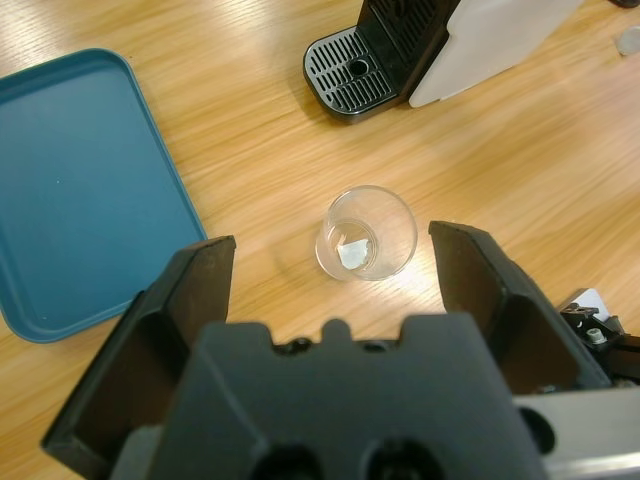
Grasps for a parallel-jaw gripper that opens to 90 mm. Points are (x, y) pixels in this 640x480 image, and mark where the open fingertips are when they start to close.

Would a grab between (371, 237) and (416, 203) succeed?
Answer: Yes

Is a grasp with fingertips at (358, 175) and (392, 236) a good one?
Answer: No

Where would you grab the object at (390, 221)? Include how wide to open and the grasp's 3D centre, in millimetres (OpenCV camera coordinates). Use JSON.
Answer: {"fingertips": [[370, 231], [403, 196]], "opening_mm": 48, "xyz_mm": [56, -42, 273]}

